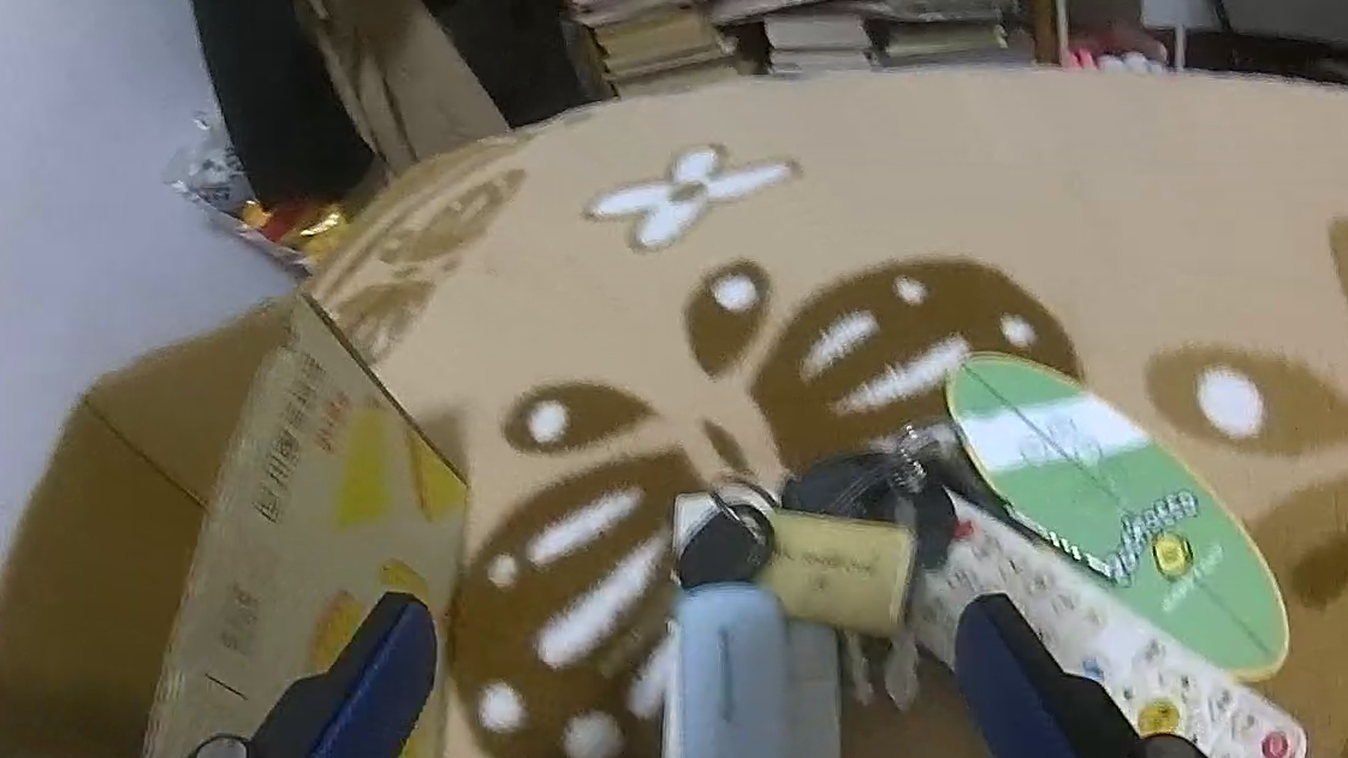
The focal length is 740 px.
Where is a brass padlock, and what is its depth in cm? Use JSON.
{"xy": [837, 558], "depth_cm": 20.0}
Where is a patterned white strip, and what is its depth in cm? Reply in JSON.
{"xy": [1117, 663], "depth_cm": 16.1}
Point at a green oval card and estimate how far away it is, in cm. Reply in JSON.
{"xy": [1117, 507], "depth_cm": 19.4}
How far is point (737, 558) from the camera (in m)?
0.21
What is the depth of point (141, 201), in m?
0.89
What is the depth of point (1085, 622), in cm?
17.1
